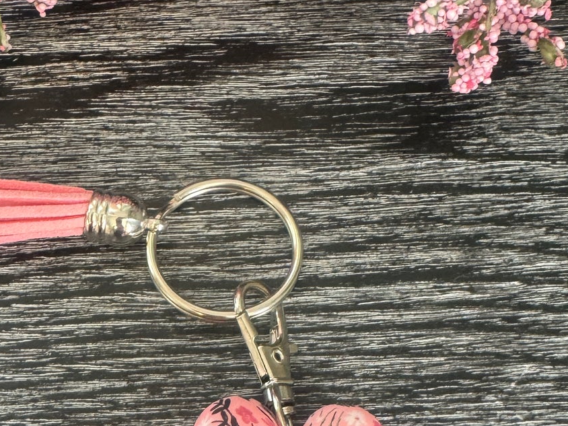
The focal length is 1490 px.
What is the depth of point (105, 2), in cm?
33.9
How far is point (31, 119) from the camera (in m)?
0.33
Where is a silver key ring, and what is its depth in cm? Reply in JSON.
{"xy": [219, 312], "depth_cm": 30.2}
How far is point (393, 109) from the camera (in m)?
0.32
